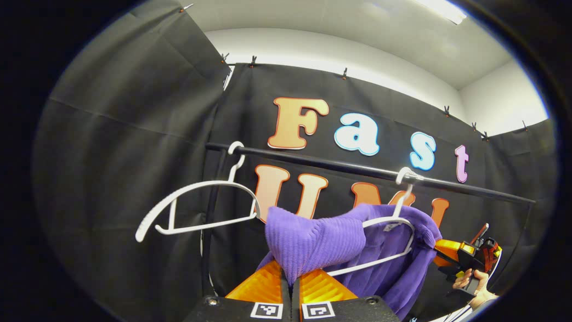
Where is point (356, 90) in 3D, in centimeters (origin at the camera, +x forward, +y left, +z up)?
(85.5, -38.5, 45.8)

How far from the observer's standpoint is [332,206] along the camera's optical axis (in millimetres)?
701

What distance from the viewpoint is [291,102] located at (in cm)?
84.2

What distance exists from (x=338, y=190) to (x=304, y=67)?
2.996 ft

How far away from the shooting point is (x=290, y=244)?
10.7 centimetres

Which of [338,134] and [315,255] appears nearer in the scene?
[315,255]

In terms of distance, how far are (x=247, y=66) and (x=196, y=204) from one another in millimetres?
960

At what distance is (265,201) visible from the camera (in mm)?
730

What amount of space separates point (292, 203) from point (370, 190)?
35.0cm

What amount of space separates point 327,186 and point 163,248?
78.8cm

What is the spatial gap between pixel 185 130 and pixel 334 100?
2.408ft

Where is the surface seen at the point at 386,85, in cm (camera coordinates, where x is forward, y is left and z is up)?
(93.9, -66.1, 59.6)

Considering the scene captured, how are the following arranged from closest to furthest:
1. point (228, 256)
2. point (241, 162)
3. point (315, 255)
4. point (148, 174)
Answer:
1. point (315, 255)
2. point (241, 162)
3. point (148, 174)
4. point (228, 256)

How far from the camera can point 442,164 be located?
0.697 metres

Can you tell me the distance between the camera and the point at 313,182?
2.374ft

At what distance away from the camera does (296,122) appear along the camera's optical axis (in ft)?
2.648

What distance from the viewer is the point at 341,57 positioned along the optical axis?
3.471 feet

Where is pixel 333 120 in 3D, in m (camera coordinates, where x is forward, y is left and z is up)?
(0.803, -0.224, 0.222)

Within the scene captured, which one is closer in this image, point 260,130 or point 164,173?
point 164,173

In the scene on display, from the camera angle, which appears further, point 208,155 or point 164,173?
point 208,155

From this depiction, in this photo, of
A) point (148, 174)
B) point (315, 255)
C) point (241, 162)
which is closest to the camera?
point (315, 255)

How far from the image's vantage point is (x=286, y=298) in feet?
0.217

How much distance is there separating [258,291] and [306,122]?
797 millimetres
